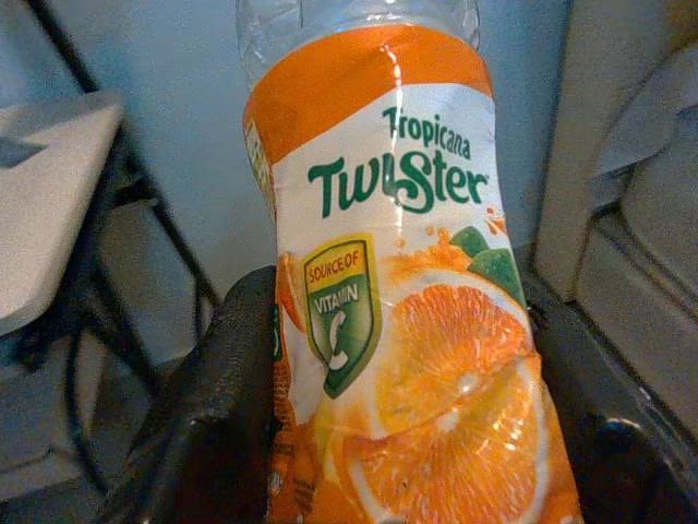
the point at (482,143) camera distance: 3 inches
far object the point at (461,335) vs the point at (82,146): the point at (82,146)
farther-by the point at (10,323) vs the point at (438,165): 9 inches
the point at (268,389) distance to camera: 3 inches
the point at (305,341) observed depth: 3 inches
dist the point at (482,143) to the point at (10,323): 14 inches
